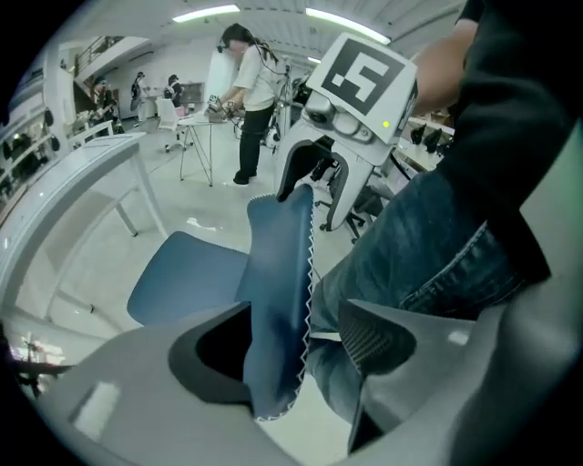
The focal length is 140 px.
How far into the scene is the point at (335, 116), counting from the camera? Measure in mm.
It's roughly 102 millimetres from the lens.
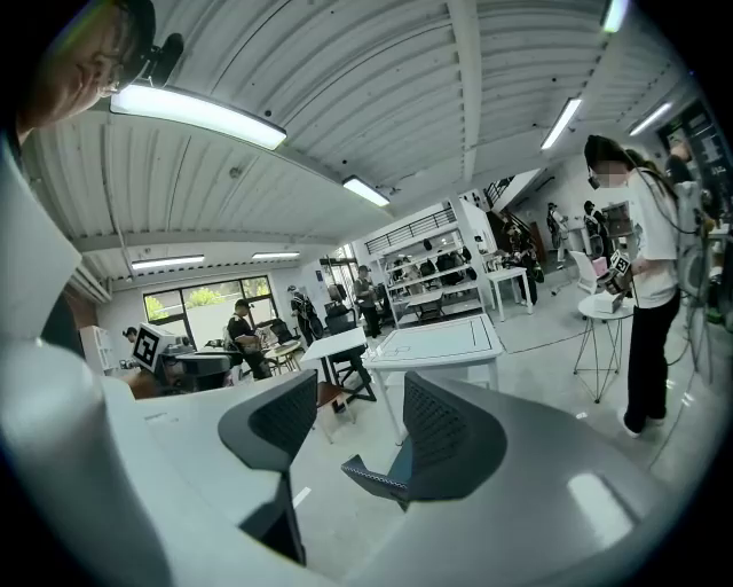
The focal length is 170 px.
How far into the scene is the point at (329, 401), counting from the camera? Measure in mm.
It's roughly 1349 millimetres from the lens.
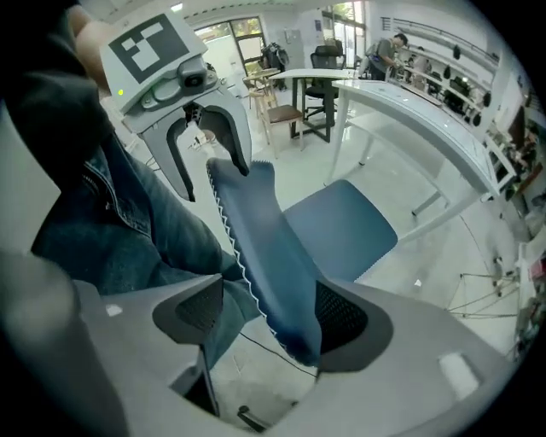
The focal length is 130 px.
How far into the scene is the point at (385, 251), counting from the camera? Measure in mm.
It's roughly 381 millimetres from the lens.
